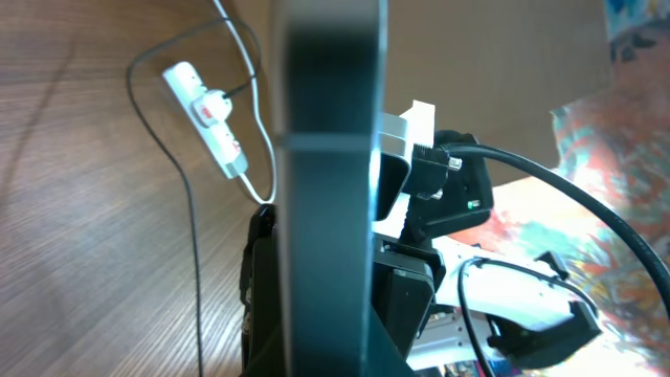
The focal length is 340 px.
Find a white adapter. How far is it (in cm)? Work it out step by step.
Location: (207, 106)
Edge pixels: (180, 62), (246, 169)
Apparent size = sqrt((246 - 180)**2 + (169 - 62)**2) = 126 px
Physical size ~ 20.6 cm
Depth = focal length * physical size / apparent size = 340 * 20.6 / 126 = 55.6 cm
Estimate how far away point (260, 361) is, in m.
0.058
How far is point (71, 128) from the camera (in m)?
0.359
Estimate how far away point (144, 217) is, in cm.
41.3
